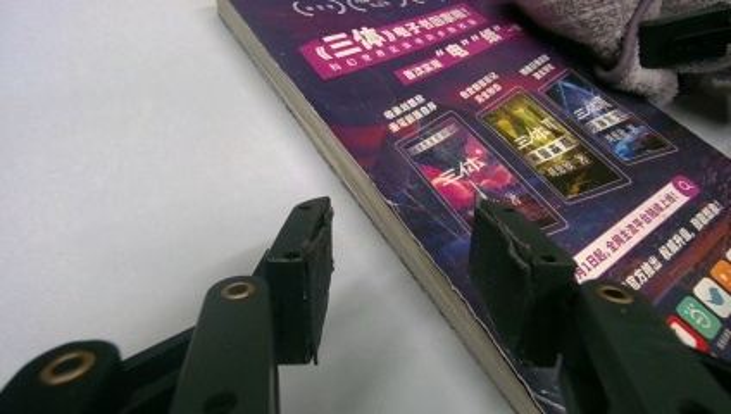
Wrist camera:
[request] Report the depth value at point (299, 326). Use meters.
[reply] 0.074 m
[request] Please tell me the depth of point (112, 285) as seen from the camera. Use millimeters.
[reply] 108 mm
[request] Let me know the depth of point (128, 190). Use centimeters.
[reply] 12.7 cm
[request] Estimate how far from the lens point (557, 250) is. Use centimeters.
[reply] 7.4 cm
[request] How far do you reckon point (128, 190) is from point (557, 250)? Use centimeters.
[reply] 13.1 cm
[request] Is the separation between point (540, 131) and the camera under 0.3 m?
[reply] Yes
